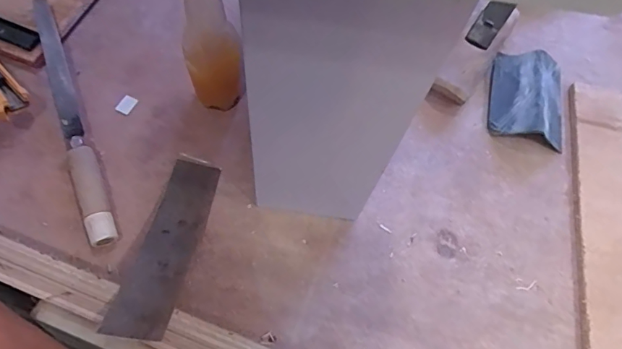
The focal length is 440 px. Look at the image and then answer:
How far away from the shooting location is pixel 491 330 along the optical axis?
1.430 ft

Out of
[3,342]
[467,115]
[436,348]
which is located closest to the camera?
[3,342]

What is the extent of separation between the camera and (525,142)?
0.534 m

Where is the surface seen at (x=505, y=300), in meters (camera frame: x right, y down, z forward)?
(0.195, 0.127, 0.450)

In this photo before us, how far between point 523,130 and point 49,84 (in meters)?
0.550

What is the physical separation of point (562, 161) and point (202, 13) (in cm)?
42.6

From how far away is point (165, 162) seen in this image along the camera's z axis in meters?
0.489

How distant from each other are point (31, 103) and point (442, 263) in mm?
478

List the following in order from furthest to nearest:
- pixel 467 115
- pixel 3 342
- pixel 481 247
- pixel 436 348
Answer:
pixel 467 115 > pixel 481 247 > pixel 436 348 > pixel 3 342

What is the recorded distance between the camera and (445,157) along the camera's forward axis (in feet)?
1.686

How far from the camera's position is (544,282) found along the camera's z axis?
0.461 meters

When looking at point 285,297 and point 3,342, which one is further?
point 285,297

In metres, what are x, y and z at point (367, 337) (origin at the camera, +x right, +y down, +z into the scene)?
(0.054, 0.156, 0.424)

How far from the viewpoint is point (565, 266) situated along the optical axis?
467mm

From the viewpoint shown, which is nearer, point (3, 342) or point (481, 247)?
point (3, 342)

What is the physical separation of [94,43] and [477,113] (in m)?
0.489

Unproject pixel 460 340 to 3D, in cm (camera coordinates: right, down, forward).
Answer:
(14.4, 16.0, 43.0)

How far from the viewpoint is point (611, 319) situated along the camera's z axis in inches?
17.34

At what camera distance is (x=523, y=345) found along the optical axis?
43.2cm

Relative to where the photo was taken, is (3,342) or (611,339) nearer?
(3,342)

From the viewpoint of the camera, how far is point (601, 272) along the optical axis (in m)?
0.464

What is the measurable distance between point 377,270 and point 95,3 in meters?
0.492

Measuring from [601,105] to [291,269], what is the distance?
0.426m
